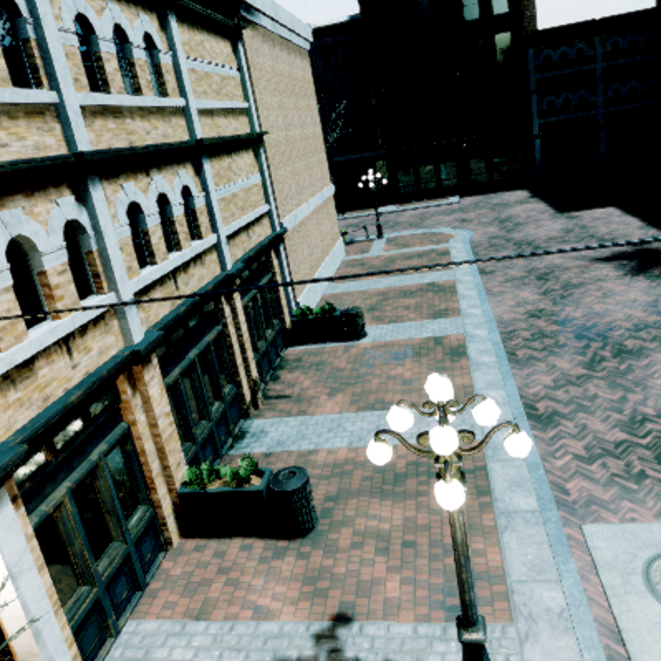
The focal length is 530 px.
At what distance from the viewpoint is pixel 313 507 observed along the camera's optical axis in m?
8.73

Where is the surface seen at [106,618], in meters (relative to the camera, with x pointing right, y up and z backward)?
(-2.94, -3.74, -7.57)

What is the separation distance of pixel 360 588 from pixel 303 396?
577 cm

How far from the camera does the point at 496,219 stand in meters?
27.8

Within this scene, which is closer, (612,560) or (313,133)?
(612,560)

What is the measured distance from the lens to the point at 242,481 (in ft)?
28.2

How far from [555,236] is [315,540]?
61.8 ft

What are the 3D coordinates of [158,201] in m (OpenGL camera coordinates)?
(-3.13, 2.39, -9.50)

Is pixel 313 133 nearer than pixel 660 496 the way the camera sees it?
No

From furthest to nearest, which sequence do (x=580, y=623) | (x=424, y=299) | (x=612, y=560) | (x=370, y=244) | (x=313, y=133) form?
(x=370, y=244) > (x=313, y=133) > (x=424, y=299) > (x=612, y=560) > (x=580, y=623)

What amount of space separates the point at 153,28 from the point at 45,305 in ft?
19.4

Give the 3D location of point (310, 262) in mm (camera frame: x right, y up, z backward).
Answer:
(-714, 2582, -19425)

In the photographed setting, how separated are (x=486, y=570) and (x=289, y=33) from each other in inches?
742

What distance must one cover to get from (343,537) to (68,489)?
3983mm

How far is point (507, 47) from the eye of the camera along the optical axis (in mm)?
32417

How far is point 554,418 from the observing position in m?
10.5

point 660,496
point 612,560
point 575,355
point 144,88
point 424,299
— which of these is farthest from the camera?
point 424,299

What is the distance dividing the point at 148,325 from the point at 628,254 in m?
17.2

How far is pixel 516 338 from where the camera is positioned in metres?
14.1

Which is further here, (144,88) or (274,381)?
(274,381)

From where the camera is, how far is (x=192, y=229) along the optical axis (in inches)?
422

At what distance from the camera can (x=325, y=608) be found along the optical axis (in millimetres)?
7440

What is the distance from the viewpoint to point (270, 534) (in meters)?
8.90
